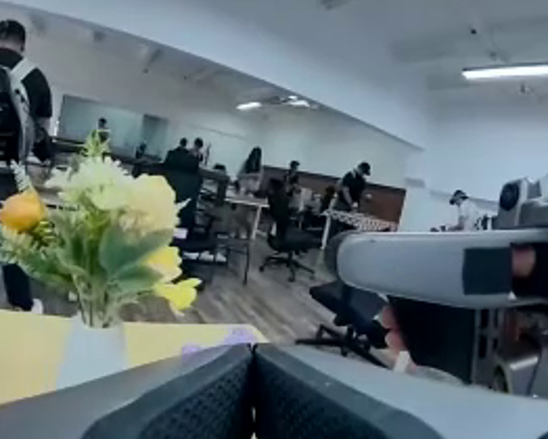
flowers (x, y) ... (88, 241)
